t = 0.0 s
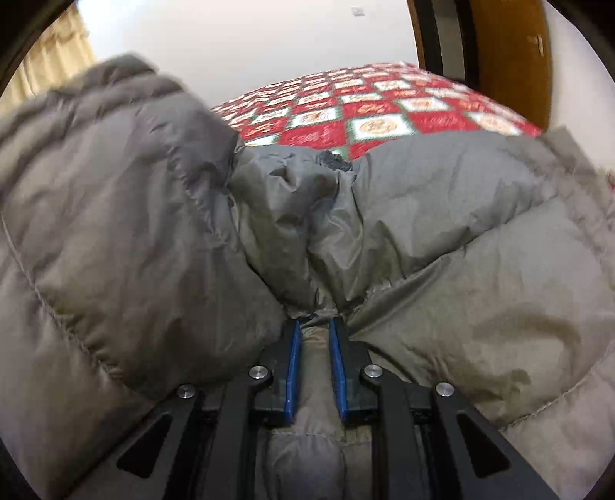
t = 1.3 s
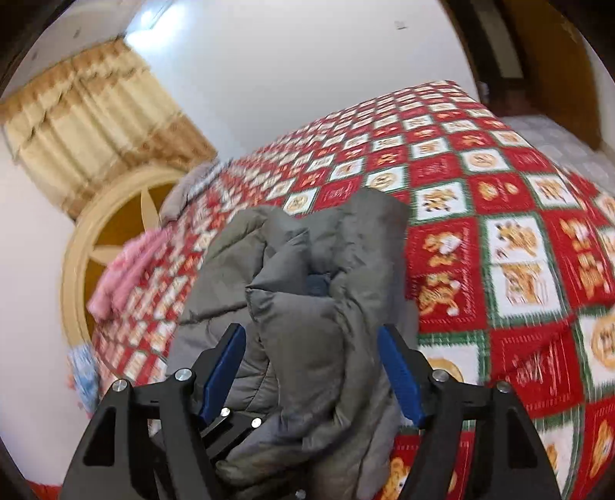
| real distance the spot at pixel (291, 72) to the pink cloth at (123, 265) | 199.5 centimeters. |
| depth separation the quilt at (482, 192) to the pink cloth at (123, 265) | 60.6 centimeters. |
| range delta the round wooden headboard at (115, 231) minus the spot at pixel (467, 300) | 104.0 centimeters. |
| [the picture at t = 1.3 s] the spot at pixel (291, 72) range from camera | 170.3 centimeters. |
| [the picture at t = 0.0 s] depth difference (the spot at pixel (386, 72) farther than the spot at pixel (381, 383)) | 51.3 centimeters. |
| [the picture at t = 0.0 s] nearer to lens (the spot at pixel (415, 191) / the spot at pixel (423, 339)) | The spot at pixel (423, 339). |
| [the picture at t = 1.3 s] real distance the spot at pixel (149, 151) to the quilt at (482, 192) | 206.6 centimeters. |
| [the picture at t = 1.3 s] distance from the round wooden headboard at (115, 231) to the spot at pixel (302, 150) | 136.8 centimeters. |
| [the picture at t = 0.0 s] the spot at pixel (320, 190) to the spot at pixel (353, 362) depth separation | 5.1 centimeters. |
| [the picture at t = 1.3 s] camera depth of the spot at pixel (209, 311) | 20.6 centimeters. |
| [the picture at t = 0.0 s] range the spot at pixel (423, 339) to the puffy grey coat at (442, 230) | 5.1 centimeters. |
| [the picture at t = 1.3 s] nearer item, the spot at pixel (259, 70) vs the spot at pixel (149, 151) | The spot at pixel (149, 151). |
